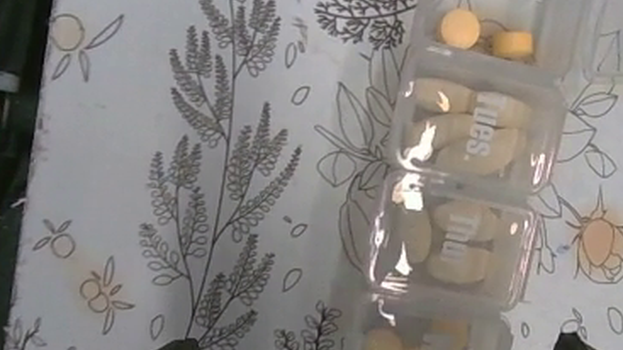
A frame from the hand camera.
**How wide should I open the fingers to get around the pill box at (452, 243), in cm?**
2.8 cm

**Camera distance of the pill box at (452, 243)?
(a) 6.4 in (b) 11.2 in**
a

